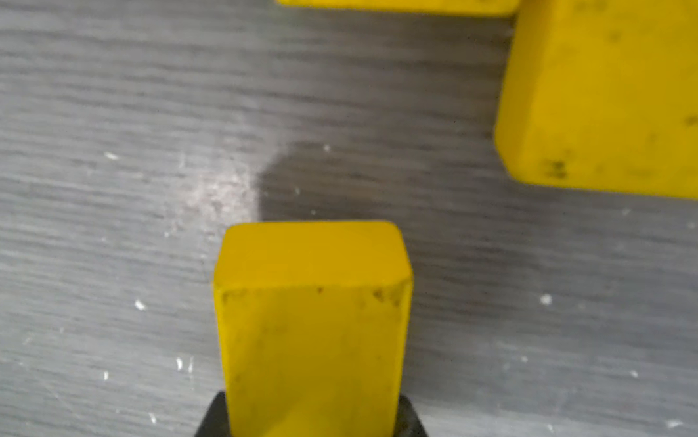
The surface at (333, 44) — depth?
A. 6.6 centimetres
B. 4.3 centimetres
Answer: A.
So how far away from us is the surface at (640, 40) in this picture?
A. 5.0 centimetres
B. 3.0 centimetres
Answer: A.
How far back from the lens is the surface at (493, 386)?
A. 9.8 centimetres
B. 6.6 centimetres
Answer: A.
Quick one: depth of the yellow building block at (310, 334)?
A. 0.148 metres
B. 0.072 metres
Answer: B.
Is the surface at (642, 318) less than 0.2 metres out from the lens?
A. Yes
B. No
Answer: A.
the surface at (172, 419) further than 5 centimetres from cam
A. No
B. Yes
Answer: B.
